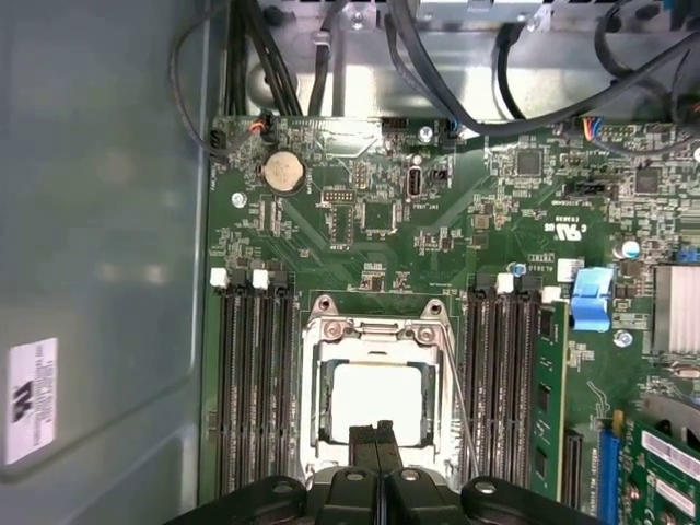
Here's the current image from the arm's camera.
### How far into the scene is point (417,423), counting from the camera (metres)? Round it.
Approx. 0.21 m

### Next: the cpu cover at (377,331) or point (86,143), which is closer to the camera?
Point (86,143)

### camera distance: point (51,260) less than point (504,356)? Yes or no?
Yes

### Has point (490,386) got more than 0.5 m of space between it and the camera? Yes or no?
No

### Give me the range from the camera to point (338,165). In metres, please. Round it.
Approx. 0.22 m

### Distance of the cpu cover at (377,331) relative to point (86,143) (metres)? Round it.
Approx. 0.14 m

### What's the camera depth reading for point (567,133) (metres)? Round it.
Approx. 0.21 m

### distance from point (504,356) to point (567,133) (metres)? Round it.
Approx. 0.11 m

